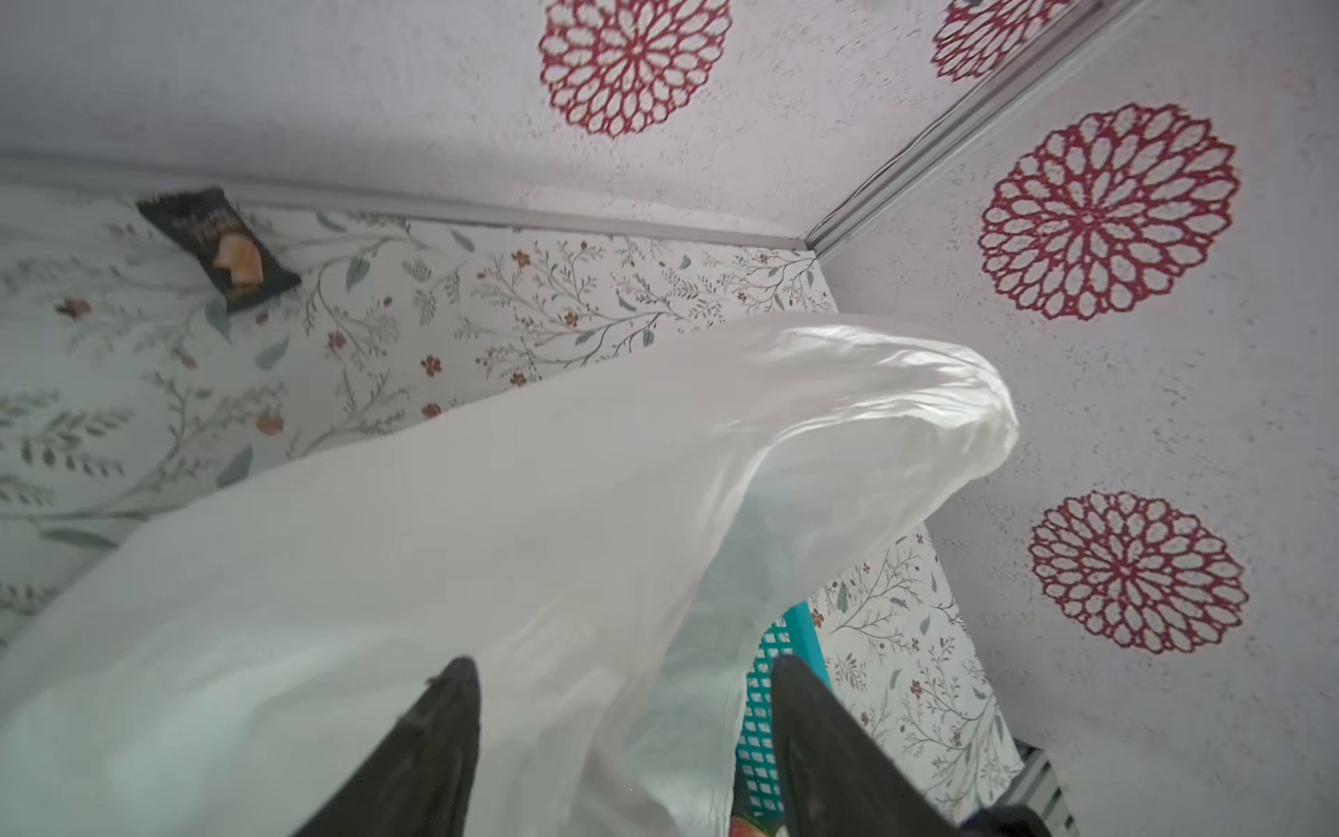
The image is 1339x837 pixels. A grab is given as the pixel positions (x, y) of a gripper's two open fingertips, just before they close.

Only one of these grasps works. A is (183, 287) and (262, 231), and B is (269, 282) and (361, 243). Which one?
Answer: A

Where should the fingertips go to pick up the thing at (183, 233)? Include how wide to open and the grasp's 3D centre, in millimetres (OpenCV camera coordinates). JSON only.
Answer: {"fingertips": [[176, 278], [266, 239]], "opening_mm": 63, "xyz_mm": [-298, -108, 340]}

